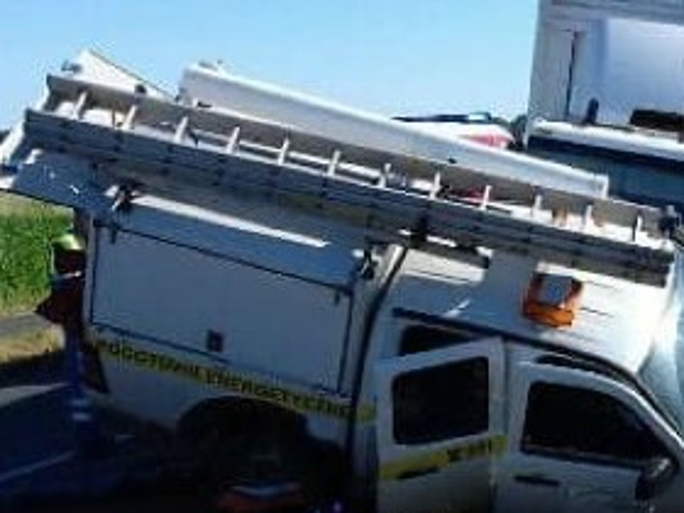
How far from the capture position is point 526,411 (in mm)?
7142

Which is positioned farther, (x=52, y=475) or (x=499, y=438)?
(x=52, y=475)

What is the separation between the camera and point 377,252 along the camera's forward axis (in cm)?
755

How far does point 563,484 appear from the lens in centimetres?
716

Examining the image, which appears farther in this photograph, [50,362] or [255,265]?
[50,362]

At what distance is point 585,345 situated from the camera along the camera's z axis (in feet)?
23.4

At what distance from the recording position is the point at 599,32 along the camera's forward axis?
36.9 feet

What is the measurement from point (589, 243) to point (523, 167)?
816 millimetres

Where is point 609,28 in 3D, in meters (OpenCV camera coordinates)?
(2.00, -1.72, 11.20)

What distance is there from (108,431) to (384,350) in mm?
2401

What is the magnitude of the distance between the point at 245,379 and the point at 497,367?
4.44ft

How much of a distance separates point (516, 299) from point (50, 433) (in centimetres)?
550

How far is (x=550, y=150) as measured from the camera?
33.1ft

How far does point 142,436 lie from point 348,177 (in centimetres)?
210

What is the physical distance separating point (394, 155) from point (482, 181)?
446mm

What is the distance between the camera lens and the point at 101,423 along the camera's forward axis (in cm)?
899

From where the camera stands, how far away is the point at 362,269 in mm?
7518

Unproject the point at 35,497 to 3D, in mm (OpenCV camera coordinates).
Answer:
(-1737, 1388, 8971)

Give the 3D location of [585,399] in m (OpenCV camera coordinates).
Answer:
(1.15, 0.68, 7.05)

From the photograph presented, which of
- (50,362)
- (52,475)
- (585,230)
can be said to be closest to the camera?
(585,230)

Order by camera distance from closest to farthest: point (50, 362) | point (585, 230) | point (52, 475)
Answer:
point (585, 230), point (52, 475), point (50, 362)

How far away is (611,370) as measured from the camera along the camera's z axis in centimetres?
706

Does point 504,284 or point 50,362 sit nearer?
point 504,284
